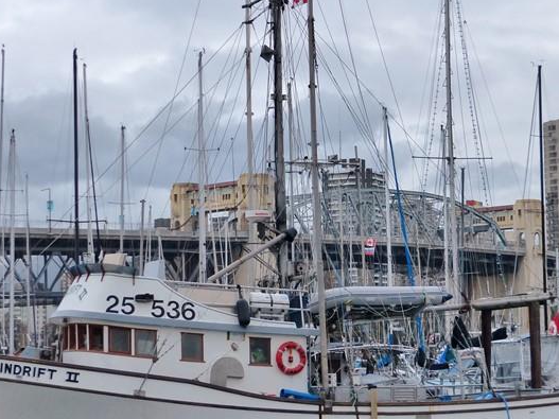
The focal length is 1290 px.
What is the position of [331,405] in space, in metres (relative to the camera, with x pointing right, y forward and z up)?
(1.33, 33.28, -5.04)

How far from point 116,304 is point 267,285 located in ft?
25.4

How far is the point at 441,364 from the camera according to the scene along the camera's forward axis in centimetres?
4410

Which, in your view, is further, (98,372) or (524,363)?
(524,363)

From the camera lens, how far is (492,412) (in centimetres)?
3567

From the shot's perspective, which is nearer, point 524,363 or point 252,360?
point 252,360

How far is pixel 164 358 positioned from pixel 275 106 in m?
8.48

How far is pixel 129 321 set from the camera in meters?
32.4

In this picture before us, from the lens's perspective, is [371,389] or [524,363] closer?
[371,389]

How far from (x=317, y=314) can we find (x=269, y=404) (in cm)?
432

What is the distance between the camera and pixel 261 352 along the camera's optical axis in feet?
111

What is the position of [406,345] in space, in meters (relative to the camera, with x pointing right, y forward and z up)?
(5.37, 54.76, -5.73)

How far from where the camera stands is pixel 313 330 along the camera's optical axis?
34466 mm

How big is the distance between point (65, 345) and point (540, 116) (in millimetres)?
32531

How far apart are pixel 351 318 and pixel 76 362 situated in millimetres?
8173

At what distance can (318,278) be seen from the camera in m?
33.8

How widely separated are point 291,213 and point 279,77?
6.13 metres

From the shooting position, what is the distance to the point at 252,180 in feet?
128

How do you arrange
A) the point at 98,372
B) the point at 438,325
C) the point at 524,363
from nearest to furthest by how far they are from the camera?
the point at 98,372, the point at 524,363, the point at 438,325

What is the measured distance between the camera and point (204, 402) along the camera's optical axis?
31.9m

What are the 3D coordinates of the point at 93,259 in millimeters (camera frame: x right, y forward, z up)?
(-5683, 39529, -1527)

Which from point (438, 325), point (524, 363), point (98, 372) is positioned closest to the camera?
point (98, 372)

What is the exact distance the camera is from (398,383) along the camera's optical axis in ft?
121
